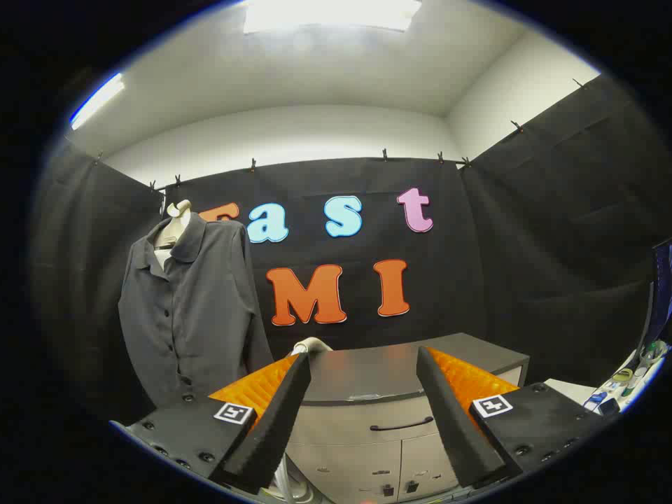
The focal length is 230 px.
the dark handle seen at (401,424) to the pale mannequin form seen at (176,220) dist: 780 mm
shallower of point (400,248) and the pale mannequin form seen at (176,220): The pale mannequin form seen at (176,220)
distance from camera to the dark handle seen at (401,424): 281 mm
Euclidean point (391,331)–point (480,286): 616 mm
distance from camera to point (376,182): 1309 mm
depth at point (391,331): 1117 mm
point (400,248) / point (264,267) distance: 745 mm
